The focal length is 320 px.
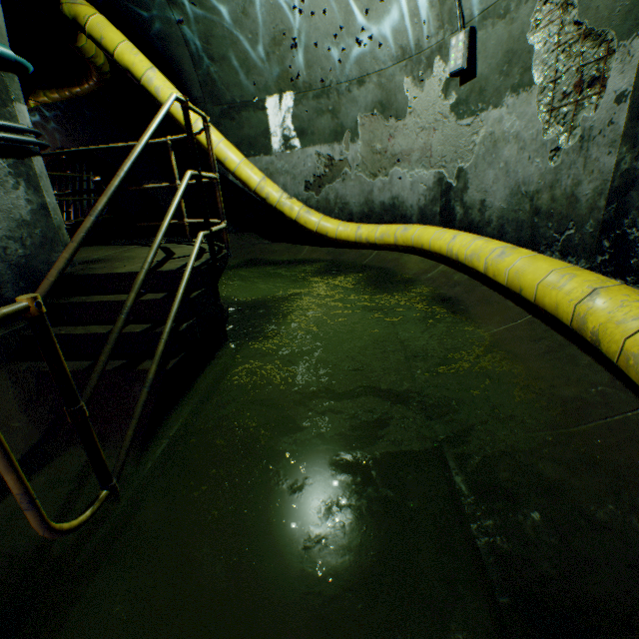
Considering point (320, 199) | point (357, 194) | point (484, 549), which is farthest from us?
point (320, 199)

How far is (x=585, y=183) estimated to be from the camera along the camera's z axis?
2.62 meters

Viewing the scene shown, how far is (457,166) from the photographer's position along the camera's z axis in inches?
177

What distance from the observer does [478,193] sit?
4191 mm

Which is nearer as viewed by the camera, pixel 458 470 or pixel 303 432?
pixel 458 470

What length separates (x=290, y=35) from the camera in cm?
542

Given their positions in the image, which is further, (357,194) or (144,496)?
(357,194)

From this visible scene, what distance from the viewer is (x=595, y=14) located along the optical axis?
2.40 meters

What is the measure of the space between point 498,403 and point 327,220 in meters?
5.08

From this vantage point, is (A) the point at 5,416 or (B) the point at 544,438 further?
(A) the point at 5,416

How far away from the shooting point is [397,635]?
1.17m

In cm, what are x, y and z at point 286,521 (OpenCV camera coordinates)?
(-17, 101, 160)

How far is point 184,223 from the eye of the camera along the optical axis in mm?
4270

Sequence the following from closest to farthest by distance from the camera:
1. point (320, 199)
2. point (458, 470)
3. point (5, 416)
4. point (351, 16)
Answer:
point (458, 470), point (5, 416), point (351, 16), point (320, 199)

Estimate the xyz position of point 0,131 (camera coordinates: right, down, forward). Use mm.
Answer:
(-2428, -1432, 2432)

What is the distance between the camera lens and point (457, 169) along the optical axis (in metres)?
4.51

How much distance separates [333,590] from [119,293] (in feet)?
8.65

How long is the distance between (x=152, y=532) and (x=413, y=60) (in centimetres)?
615

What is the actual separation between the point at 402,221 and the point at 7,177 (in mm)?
5163

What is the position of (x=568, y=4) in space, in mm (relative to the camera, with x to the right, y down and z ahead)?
(2053, -2596, 2633)

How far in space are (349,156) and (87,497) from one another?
6.28 meters

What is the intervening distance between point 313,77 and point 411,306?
4792mm

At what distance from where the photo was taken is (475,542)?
4.39 ft
